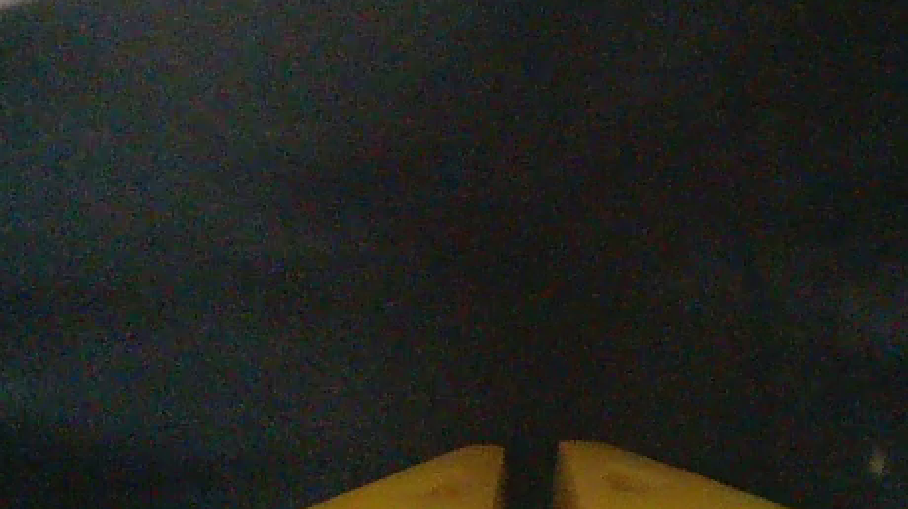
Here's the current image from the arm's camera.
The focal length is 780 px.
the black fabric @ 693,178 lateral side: Right
